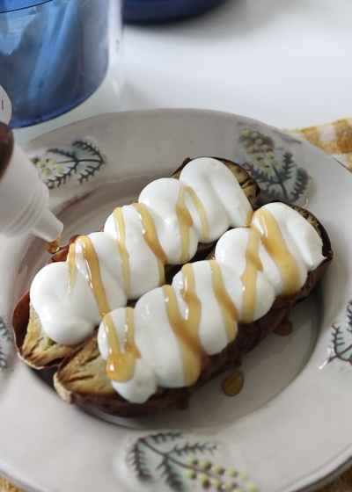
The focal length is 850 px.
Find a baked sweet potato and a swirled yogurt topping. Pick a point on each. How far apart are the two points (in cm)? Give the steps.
Baked sweet potato: at (101, 393), depth ≈ 37.1 cm
Swirled yogurt topping: at (207, 303), depth ≈ 38.6 cm
Gap across the image ≈ 6.0 cm
Depth gap = 38.6 - 37.1 = 1.5 cm
Straight-line distance = √(gap across the image² + depth gap²) = √(6.0² + 1.5²) = 6.2 cm
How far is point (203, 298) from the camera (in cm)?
38.8
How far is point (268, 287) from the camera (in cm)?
39.7
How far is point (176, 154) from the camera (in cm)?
47.9
